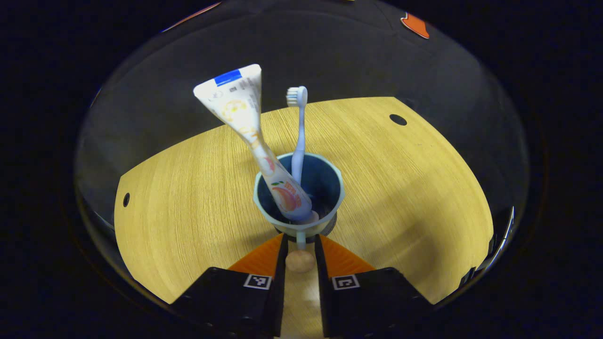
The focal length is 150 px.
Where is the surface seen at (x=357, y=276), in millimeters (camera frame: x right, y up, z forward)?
(33, -68, 63)

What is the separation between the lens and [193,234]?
206mm

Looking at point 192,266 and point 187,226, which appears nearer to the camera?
point 192,266

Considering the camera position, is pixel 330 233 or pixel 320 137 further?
pixel 320 137

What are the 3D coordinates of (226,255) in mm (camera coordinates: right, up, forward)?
(-124, -157, 191)

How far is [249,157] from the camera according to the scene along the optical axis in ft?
1.014

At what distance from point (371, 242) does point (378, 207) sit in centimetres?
7.2

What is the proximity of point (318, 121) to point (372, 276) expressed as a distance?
0.377 m

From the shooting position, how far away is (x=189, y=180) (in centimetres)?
27.3

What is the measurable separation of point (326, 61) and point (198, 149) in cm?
39.7

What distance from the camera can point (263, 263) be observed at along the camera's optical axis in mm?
87

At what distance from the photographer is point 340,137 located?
33.3cm

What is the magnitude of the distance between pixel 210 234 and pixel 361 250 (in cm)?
25.6

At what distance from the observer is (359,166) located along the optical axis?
0.287 meters

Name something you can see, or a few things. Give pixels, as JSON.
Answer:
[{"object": "pale blue cup", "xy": [328, 188]}, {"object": "toothbrush", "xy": [298, 163]}, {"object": "coaster", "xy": [331, 224]}, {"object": "toothpaste tube", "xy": [254, 141]}]

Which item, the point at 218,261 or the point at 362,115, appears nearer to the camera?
the point at 218,261

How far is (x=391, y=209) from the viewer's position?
0.232 meters

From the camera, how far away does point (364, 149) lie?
1.030 ft
